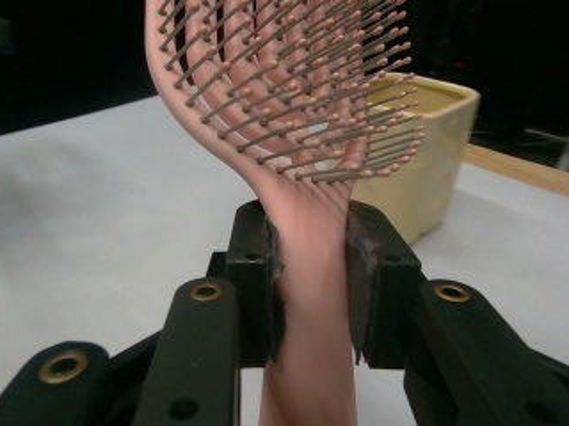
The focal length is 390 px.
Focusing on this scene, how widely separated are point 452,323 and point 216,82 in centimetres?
6.3

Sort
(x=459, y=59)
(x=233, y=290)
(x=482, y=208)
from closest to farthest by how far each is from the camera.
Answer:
(x=233, y=290), (x=482, y=208), (x=459, y=59)

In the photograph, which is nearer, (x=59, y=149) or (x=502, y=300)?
(x=502, y=300)

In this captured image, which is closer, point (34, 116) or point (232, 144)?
point (232, 144)

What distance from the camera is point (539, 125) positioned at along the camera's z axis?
168.3 centimetres

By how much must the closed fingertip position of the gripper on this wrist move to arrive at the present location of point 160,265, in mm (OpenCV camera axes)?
(-96, 33, 172)

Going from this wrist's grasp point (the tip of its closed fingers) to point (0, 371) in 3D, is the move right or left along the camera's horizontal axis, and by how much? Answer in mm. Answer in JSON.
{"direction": "left", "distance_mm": 165}

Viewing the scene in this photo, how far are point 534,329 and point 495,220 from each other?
11.6cm

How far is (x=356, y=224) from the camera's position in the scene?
0.09 m

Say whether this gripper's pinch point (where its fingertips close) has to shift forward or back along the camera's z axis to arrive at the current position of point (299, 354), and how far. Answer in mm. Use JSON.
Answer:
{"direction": "back", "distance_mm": 30}

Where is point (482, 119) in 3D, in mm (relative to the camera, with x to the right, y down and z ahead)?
(893, -422, 1777)

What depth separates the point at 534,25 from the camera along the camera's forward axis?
1.50 metres

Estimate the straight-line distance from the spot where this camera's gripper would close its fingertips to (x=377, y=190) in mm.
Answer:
172

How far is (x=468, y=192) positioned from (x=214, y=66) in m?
0.34

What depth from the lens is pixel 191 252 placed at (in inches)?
11.73

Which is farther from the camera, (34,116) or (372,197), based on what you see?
(34,116)

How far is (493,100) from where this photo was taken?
1711 millimetres

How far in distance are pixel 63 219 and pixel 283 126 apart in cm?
32.2

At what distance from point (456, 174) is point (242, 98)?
0.26 m

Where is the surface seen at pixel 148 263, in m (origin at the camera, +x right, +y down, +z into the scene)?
(-0.103, 0.038, 0.287)

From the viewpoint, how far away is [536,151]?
1.73 metres

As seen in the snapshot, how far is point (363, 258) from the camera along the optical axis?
7.9cm

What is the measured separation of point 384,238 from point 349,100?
0.106 feet

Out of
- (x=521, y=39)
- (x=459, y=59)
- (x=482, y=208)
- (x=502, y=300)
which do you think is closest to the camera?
(x=502, y=300)

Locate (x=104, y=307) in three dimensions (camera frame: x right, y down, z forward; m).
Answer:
(-0.120, 0.063, 0.251)

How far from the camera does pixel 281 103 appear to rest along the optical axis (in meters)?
0.08

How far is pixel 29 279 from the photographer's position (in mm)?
272
